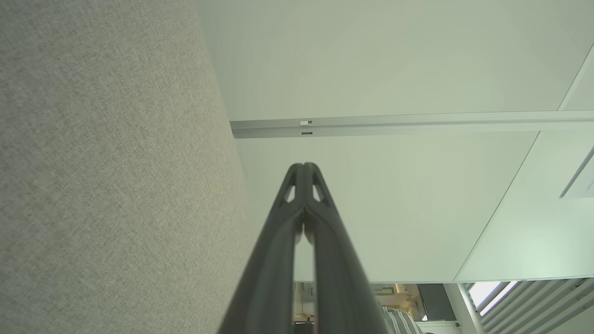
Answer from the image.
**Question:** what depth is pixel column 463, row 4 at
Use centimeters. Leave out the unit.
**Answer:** 52.4

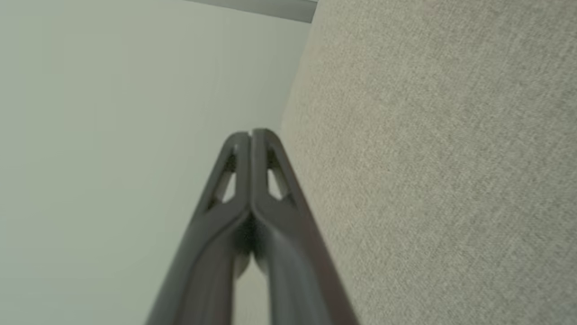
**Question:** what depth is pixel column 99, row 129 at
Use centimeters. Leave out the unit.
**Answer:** 79.1

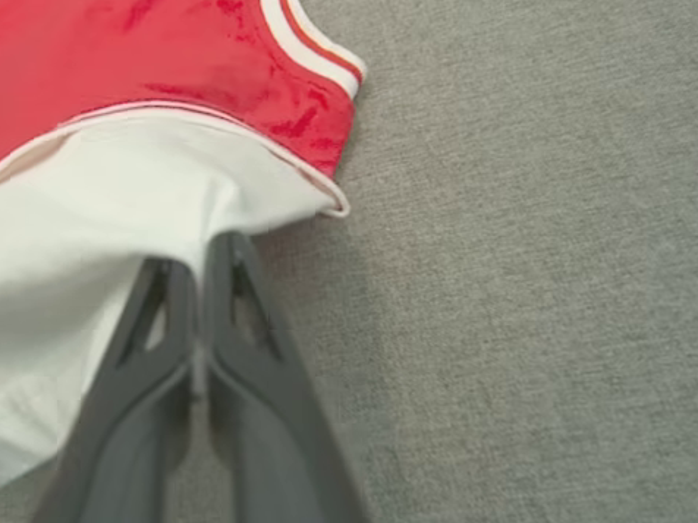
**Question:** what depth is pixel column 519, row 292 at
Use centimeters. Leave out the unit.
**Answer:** 20.4

